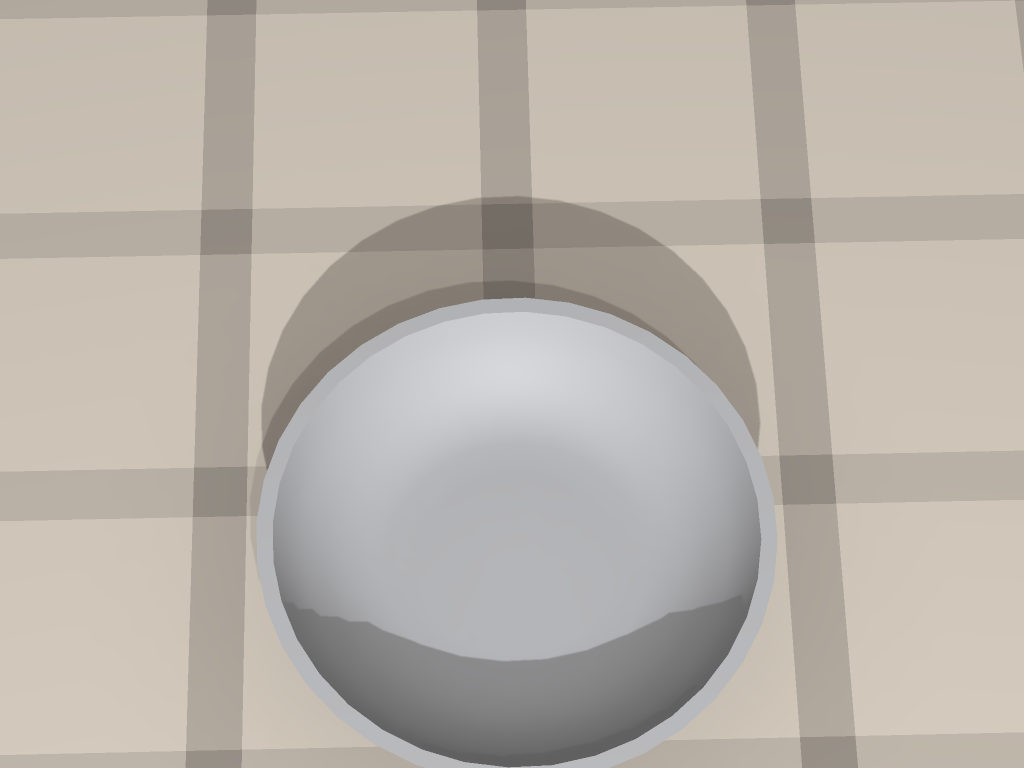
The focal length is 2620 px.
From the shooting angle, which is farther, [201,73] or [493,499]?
[201,73]

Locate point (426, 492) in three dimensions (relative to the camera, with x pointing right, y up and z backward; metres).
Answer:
(-0.016, -0.021, -0.502)

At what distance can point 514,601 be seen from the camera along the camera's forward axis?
492mm

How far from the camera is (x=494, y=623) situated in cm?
49.0

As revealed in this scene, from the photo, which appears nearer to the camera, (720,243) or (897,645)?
(897,645)

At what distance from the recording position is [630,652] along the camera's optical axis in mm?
488

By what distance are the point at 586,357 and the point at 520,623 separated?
0.174 ft

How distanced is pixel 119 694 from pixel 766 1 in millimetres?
199

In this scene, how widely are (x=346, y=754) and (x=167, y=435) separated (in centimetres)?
7.4

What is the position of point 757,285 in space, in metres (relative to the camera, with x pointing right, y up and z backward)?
(0.049, 0.020, -0.525)

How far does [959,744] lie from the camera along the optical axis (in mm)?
485

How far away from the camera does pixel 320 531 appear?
19.36 inches

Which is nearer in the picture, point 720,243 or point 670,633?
point 670,633

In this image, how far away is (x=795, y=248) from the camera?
1.734ft

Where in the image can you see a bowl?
(516, 538)

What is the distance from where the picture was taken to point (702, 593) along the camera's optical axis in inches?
19.23

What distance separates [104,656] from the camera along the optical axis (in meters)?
0.492

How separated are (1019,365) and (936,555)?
0.044 metres
